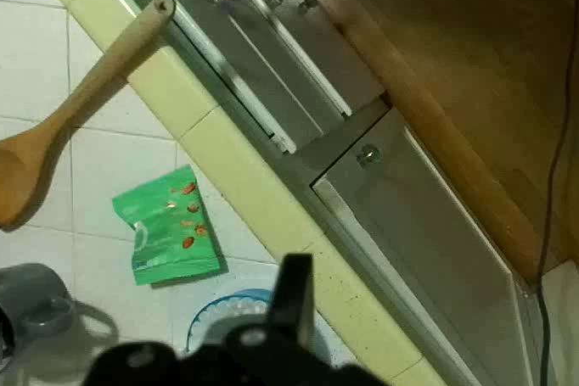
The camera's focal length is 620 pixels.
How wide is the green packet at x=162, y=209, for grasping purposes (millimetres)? 70 millimetres
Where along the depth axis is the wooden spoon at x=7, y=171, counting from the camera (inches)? 24.0 inches
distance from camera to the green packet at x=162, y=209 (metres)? 0.597 metres
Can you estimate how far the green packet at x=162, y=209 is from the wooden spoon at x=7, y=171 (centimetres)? 16.1 centimetres
